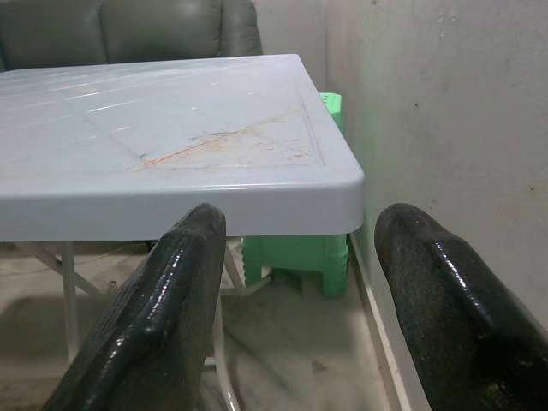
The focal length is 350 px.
1. The spot at x=499, y=182 — depth, in cm?
42
2. From the camera, how far is the spot at x=174, y=126, in cm?
38
3. Taking depth into account, what's the distance between the spot at x=62, y=205 and the spot at x=499, y=182, in cm?
46
4. Distance of the spot at x=504, y=217 relative to the spot at x=521, y=94, in cm?
14
5. Is the spot at x=521, y=94 out past 90cm from the camera?
No.
6. The spot at x=431, y=362 or the spot at x=62, y=205: which one is farther away from the camera?
spot at x=62, y=205
7. I'm checking: the spot at x=396, y=379 further than 40cm from the camera?
Yes.
